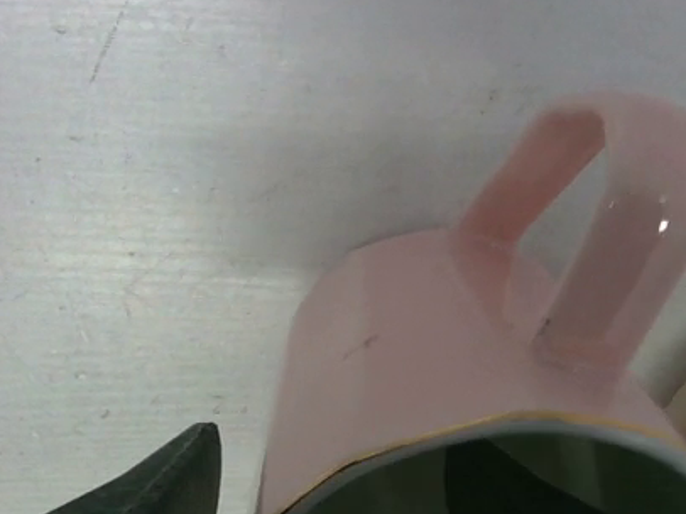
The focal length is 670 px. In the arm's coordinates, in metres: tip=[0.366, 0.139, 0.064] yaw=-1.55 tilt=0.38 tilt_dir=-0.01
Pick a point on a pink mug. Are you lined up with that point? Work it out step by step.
Pink mug: at (467, 357)
Spot straight below the gripper: (332, 325)
Offset right in the image ≈ 0.021 m
Offset up in the image ≈ 0.042 m, after correcting for the viewing angle (in raw pixels, the point is below the landing spot)
Image right, in the arm's axes = (cos(yaw), sin(yaw)) = (cos(-1.55), sin(-1.55)) = (0.021, -1.000)
Image up, in the arm's axes = (-sin(yaw), cos(yaw)) = (1.000, 0.021)
Move = offset right * image right + offset up * image up = 0.021 * (0.021, -1.000) + 0.042 * (1.000, 0.021) = (0.042, -0.020) m
Goal = tip + move = (0.366, 0.139) + (0.042, -0.020) = (0.408, 0.119) m
Length of the move = sqrt(0.042^2 + (-0.020)^2) = 0.047 m
Lined up (within 0.02 m)? 0.047 >= 0.02, so no
